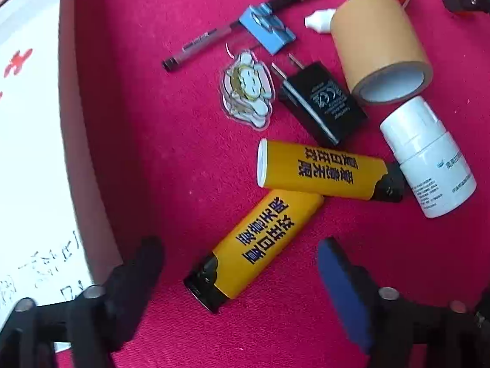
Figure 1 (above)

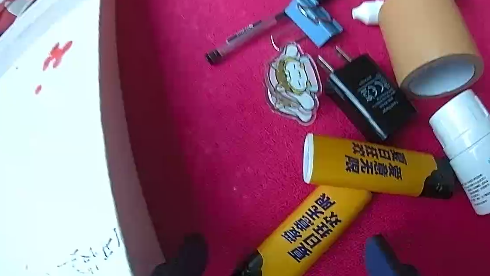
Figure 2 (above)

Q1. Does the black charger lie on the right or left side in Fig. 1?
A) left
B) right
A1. B)

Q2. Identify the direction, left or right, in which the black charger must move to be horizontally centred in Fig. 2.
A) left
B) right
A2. A)

